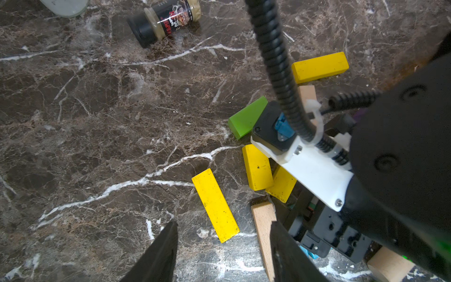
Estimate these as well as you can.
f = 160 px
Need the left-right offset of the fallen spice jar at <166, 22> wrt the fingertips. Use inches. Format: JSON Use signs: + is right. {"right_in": -3}
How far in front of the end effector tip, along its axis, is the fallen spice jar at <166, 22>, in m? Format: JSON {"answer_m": 0.22}
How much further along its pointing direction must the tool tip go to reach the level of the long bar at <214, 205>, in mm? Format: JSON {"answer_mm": 92}
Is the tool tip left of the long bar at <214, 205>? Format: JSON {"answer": false}
